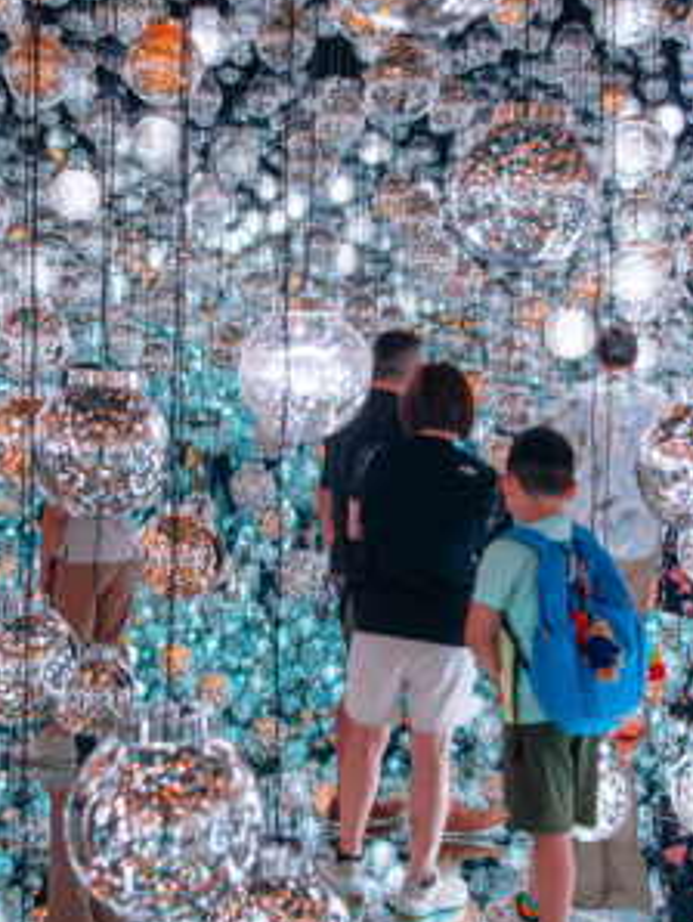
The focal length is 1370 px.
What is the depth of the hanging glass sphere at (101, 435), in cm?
215.8
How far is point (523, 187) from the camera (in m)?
2.219
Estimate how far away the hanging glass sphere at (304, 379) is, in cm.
237.3
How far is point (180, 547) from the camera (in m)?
2.939
